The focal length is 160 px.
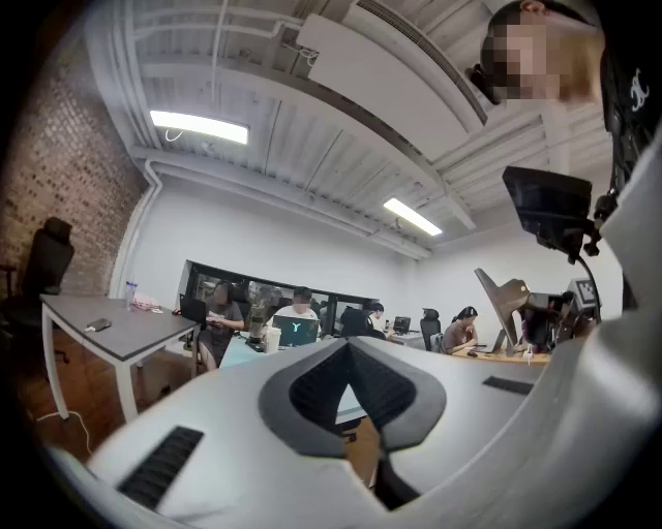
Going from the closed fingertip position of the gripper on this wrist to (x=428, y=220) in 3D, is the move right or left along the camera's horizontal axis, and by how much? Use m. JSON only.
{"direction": "right", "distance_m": 1.312}

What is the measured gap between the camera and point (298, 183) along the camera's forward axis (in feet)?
7.880

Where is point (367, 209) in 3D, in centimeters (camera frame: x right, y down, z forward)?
(61.4, -102.1, 286.5)

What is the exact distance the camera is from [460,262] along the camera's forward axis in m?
2.590

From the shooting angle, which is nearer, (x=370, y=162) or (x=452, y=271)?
(x=370, y=162)

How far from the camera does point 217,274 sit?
7.093 feet

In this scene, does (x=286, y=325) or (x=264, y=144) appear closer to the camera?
(x=286, y=325)

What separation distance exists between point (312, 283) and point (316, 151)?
2.081 metres

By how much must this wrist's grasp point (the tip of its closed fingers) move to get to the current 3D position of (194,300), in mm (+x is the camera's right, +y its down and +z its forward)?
(-1251, 282, 976)

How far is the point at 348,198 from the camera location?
2655mm

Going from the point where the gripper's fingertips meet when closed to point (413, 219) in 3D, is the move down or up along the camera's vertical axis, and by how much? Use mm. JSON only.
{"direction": "up", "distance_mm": 649}

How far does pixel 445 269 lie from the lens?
2.849 m

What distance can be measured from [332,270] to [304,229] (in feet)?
3.011

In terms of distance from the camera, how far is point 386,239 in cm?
267.6

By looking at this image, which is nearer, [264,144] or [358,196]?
[264,144]

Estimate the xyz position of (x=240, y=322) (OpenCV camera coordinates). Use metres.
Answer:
(-1.036, 0.662, 1.485)

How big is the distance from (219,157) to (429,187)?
3.076 m

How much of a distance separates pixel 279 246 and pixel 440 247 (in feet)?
10.765

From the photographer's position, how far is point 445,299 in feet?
8.844

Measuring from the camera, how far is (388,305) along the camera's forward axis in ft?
11.279

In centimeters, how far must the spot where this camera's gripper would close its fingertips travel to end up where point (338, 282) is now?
288.2

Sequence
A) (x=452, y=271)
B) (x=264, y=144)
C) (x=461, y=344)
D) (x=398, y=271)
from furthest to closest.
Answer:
(x=398, y=271) > (x=452, y=271) > (x=264, y=144) > (x=461, y=344)

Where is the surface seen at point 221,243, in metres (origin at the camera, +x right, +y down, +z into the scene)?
(-1.780, -0.300, 2.121)

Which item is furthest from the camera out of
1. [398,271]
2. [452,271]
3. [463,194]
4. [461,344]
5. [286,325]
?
[398,271]

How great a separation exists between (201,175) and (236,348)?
7.529 ft

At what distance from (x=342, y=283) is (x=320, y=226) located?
118.8cm

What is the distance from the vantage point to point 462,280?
2489mm
